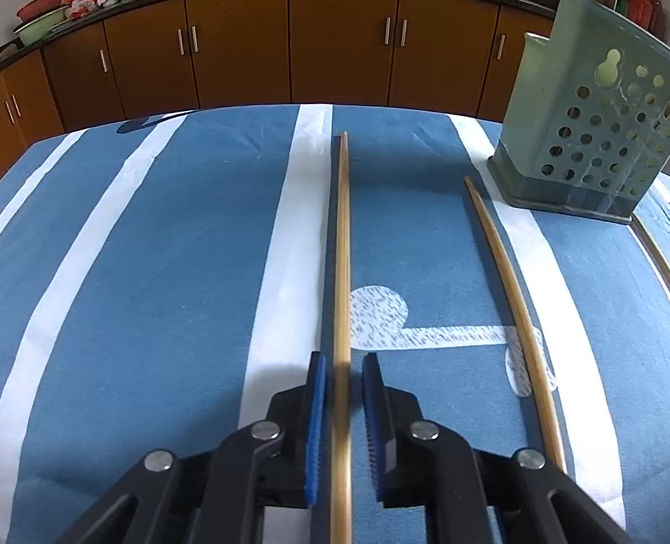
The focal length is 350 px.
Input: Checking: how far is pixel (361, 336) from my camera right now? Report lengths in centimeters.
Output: about 14.1 centimeters
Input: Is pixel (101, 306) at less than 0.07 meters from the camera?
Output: no
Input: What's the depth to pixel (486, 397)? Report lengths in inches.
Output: about 4.9 inches
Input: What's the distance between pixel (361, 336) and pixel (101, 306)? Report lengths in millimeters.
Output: about 128 millimeters
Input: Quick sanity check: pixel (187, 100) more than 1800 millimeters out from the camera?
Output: no
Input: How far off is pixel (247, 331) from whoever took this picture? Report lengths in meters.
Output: about 0.141 meters
